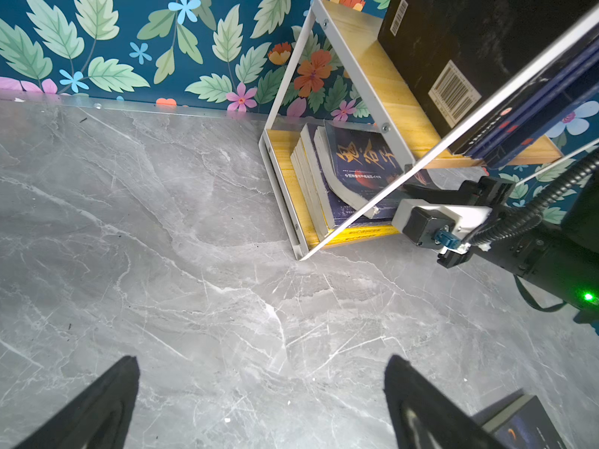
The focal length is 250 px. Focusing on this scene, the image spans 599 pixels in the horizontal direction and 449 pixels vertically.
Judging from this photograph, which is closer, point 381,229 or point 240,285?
point 240,285

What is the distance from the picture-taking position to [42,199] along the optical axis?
0.243 m

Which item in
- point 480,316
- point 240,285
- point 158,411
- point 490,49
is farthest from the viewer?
point 480,316

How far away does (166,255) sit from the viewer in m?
0.282

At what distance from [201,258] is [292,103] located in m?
0.357

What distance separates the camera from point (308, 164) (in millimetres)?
361

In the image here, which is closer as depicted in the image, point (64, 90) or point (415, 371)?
point (415, 371)

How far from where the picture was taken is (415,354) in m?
0.389

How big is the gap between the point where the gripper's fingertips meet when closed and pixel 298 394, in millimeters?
236

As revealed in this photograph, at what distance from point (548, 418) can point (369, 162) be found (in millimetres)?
438

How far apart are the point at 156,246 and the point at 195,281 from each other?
62mm

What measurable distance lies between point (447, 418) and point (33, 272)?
0.336m

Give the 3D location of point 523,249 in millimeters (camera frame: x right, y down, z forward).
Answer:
(216, 23, 282)

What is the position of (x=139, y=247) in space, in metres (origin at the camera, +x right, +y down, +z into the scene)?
(-0.190, 0.025, 0.272)

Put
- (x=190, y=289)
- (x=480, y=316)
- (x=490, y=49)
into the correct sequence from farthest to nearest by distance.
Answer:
(x=480, y=316)
(x=190, y=289)
(x=490, y=49)

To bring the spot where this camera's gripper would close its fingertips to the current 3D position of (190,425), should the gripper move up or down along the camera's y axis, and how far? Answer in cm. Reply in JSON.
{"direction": "down", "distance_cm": 13.0}

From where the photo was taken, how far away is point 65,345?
0.205 metres

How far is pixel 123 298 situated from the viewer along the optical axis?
0.243 m

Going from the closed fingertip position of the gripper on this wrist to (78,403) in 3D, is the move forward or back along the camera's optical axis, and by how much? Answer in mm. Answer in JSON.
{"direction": "back", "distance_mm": 31}

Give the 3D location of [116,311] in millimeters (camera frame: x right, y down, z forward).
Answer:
(-191, 85, 235)

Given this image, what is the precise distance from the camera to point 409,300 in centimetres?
43.1

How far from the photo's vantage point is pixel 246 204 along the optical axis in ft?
1.205

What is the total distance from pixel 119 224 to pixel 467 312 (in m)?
0.557

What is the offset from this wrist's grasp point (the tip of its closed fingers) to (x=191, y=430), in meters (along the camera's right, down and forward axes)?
(-0.089, 0.133, 0.134)

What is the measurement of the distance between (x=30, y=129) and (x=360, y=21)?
1.346 ft

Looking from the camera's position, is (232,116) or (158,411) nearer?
(158,411)

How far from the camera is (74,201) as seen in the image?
25.8 centimetres
